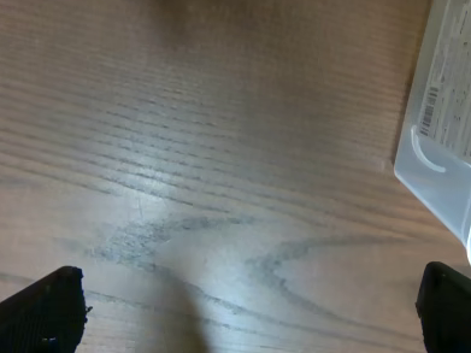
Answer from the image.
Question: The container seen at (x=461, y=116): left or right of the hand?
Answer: Right

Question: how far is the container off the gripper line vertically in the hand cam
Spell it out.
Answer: Seven millimetres up

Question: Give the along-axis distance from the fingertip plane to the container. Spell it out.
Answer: Ninety-three millimetres

